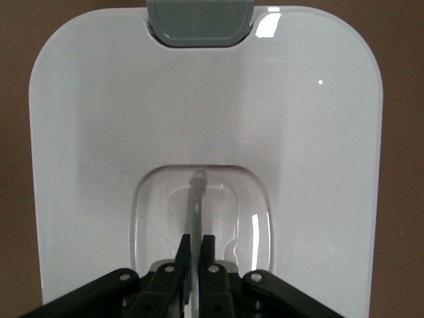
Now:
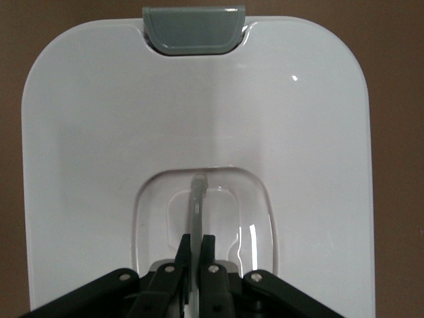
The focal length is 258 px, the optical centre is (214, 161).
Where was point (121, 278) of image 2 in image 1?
on the gripper
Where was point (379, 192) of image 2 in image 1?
hidden
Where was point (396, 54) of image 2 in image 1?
[402, 58]
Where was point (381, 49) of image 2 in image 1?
[387, 52]
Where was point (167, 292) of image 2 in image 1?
on the gripper
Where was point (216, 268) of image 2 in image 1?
on the gripper
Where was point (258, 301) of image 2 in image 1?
on the gripper
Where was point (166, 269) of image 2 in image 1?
on the gripper
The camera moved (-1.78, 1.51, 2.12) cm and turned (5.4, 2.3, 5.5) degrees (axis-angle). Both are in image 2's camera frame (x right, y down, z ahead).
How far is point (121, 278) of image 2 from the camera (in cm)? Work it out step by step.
In image 1: it moves with the camera, so can't triangulate
Depth ≈ 11.0 cm
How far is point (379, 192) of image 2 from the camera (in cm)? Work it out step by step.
In image 1: hidden, so can't triangulate
Depth ≈ 32.6 cm
